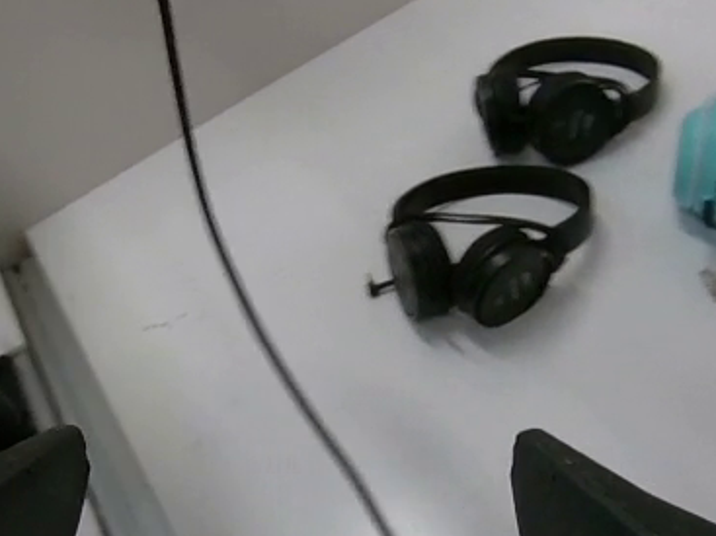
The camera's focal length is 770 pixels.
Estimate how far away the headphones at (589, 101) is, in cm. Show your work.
Actual span ≈ 14.4 cm
Opposite edges: (475, 101), (654, 101)
Span in the image = 654 - 475 = 179 px
Depth = focal length * actual span / span in the image = 770 * 14.4 / 179 = 61.9 cm
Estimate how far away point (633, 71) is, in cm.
66.8
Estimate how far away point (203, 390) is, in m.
0.580
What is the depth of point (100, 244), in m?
0.753
